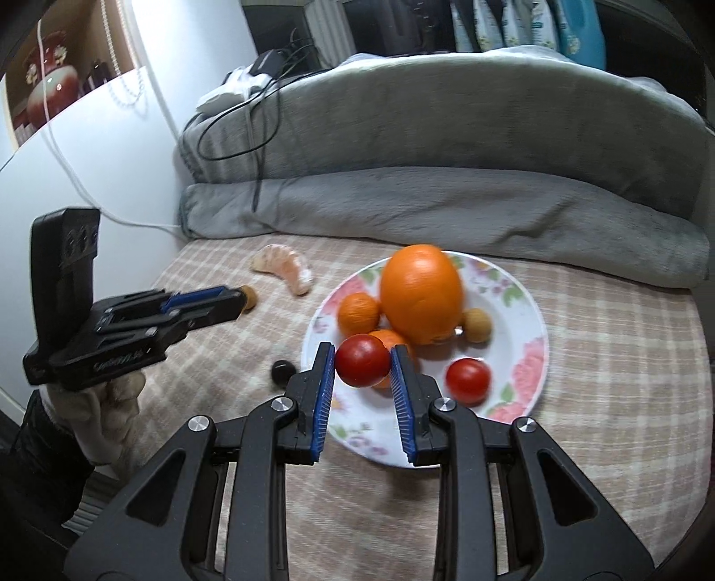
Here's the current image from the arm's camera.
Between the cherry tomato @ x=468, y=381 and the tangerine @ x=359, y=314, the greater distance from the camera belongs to the tangerine.
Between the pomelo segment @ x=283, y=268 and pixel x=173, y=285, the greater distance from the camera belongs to pixel x=173, y=285.
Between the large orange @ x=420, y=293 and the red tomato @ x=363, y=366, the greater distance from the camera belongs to the large orange.
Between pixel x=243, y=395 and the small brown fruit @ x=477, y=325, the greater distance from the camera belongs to pixel x=243, y=395.
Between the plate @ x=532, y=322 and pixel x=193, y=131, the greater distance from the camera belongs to pixel x=193, y=131.
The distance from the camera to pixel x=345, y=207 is 32 cm.
